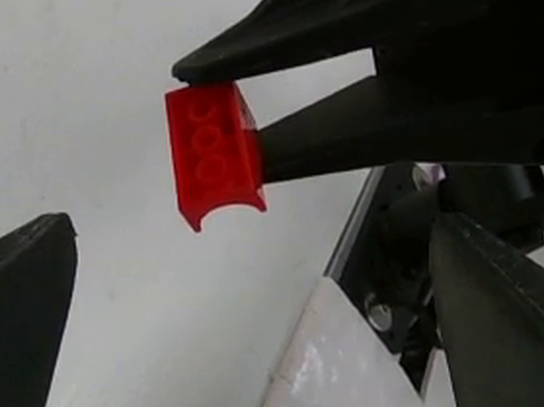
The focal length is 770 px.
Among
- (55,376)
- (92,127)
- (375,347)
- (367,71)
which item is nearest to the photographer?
(55,376)

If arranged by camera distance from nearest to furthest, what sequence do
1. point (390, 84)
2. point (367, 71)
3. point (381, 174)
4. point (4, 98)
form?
point (390, 84) → point (4, 98) → point (381, 174) → point (367, 71)

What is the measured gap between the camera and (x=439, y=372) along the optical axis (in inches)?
24.00

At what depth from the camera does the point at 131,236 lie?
0.426 metres

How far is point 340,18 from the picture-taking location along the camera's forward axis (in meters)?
0.160

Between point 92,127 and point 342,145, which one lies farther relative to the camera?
point 92,127

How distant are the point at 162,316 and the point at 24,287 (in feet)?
0.984

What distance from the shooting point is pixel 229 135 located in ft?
0.517

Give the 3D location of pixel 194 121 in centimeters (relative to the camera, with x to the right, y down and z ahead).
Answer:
(-1.6, -1.7, 15.9)

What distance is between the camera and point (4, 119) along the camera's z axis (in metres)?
0.391

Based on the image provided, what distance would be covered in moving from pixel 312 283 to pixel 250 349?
0.085 m

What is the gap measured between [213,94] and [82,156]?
10.76 inches

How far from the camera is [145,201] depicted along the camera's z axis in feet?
1.454

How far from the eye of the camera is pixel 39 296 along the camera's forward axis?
0.134m

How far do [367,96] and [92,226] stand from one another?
250 millimetres

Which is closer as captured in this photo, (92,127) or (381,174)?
(92,127)

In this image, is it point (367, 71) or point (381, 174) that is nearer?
point (381, 174)

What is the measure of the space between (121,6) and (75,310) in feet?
0.689

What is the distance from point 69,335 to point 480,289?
11.57 inches

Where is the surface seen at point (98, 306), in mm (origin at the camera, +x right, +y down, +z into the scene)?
(-88, 52, 392)

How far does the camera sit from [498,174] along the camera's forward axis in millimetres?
518

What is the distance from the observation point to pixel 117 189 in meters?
0.431

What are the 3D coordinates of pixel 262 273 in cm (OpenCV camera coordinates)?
(-0.6, 4.4, 49.5)
